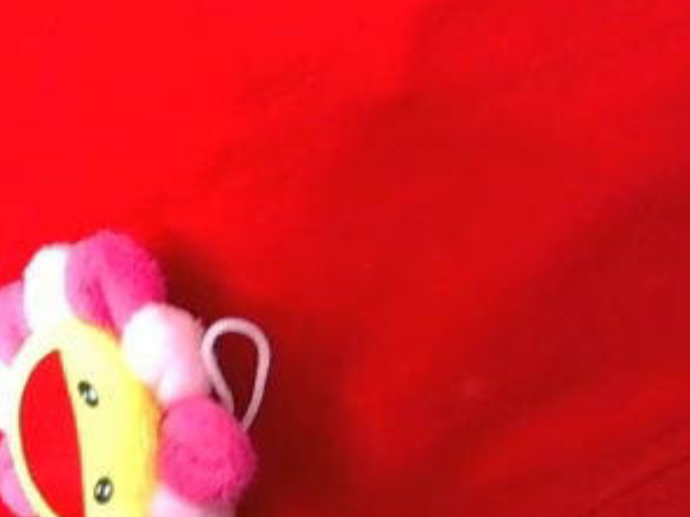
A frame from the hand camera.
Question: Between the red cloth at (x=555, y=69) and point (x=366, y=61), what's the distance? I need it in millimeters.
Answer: Somewhere around 26 millimetres.

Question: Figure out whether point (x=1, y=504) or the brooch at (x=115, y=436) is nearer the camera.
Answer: The brooch at (x=115, y=436) sits closer.

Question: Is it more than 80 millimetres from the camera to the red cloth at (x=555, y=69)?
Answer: Yes.

